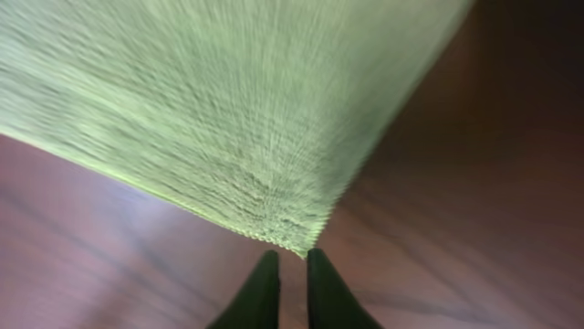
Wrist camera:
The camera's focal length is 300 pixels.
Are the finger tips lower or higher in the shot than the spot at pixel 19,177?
Lower
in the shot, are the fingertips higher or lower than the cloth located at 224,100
Lower
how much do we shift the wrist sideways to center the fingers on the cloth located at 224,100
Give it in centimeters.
Left by 2.6 cm
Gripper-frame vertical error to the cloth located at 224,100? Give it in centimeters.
Up by 4.4 cm
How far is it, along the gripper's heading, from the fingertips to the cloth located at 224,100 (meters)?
0.047 m
